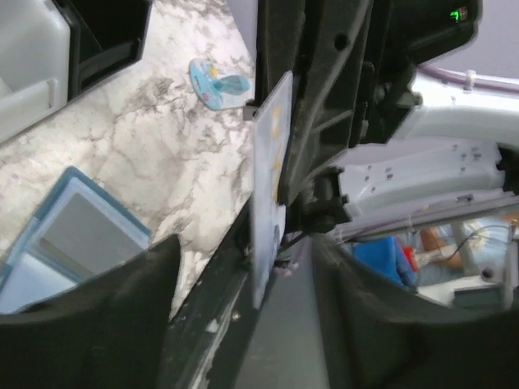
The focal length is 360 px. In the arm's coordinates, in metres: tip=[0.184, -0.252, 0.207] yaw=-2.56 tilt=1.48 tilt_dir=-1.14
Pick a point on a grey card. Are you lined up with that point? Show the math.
Grey card: pixel (86, 240)
Going straight down, the gripper lands at: (9, 298)
Offset right in the picture ≈ 0.043 m
Offset up in the picture ≈ 0.057 m
Picture right, in the arm's axes = (cos(yaw), sin(yaw)) = (cos(-2.56), sin(-2.56)) = (-0.836, -0.549)
Picture up, in the arm's axes = (-sin(yaw), cos(yaw)) = (0.549, -0.836)
Move = offset right · picture right + offset up · picture up = 0.043 · (-0.836, -0.549) + 0.057 · (0.549, -0.836) = (-0.005, -0.071) m
Goal = tip + move = (0.184, -0.252) + (-0.005, -0.071) = (0.179, -0.323) m
Length of the move = √((-0.005)² + (-0.071)²) = 0.071 m
Lined up (within 0.02 m)? 0.071 ≥ 0.02, so no
